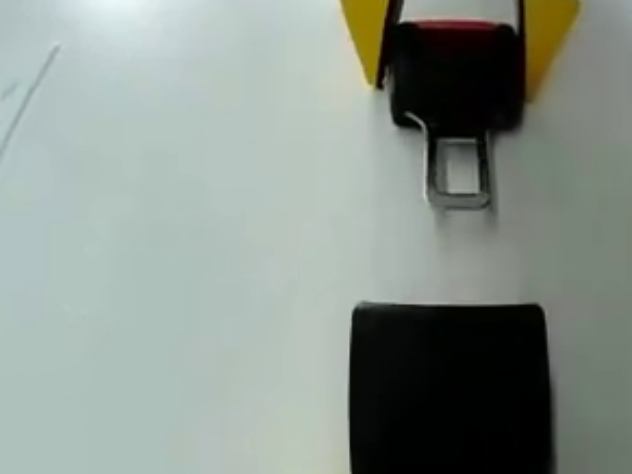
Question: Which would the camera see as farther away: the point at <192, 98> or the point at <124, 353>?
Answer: Farther: the point at <192, 98>

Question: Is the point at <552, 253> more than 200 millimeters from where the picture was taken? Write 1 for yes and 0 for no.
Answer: 0

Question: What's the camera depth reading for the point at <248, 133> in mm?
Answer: Looks like 187 millimeters.

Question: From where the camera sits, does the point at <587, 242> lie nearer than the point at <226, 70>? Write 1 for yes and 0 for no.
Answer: 1

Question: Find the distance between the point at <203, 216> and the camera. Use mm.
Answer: Somewhere near 174 millimeters.

